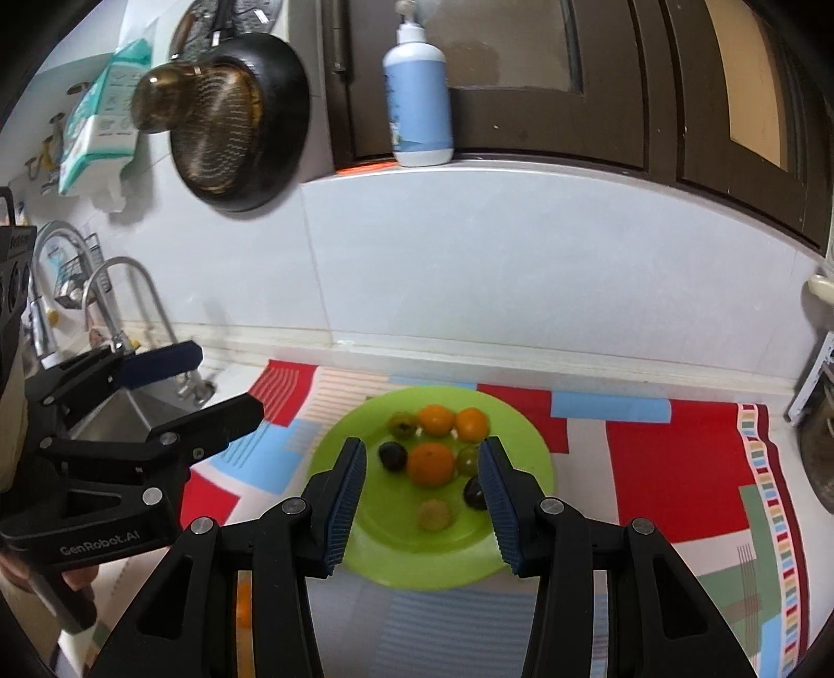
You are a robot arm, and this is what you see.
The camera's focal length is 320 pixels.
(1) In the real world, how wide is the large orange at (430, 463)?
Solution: My estimate is 0.041 m.
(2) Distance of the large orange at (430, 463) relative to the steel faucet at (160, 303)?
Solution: 0.403 m or so.
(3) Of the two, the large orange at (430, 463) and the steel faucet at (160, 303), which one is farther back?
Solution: The steel faucet sits farther back.
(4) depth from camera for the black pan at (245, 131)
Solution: I'd say 0.217 m.
